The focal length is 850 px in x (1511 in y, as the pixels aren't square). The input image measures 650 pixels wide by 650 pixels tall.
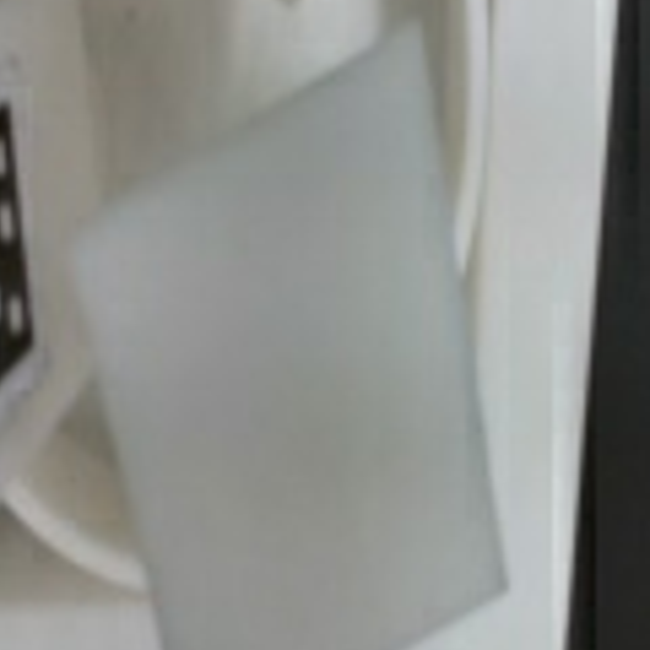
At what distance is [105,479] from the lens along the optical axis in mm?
160

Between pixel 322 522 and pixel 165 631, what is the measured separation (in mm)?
17

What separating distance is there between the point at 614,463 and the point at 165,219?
133 millimetres

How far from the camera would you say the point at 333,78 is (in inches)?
3.08

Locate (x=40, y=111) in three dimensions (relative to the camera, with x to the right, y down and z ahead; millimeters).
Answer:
(-41, -18, 126)

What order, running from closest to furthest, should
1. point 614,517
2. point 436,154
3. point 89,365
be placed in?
point 436,154 → point 89,365 → point 614,517

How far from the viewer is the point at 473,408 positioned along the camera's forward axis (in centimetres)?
8.5

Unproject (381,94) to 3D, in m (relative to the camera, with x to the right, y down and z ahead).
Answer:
(0.005, -0.012, 0.078)

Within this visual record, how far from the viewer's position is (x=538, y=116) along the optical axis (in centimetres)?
14.2

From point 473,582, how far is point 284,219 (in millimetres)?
29

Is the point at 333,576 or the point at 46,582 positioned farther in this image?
the point at 46,582

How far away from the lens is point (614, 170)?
6.87 inches

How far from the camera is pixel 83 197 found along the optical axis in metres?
0.135

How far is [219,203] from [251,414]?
1.2cm

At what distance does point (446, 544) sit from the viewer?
0.282 feet

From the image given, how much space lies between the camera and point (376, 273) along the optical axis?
81 millimetres

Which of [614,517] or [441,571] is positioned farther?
[614,517]
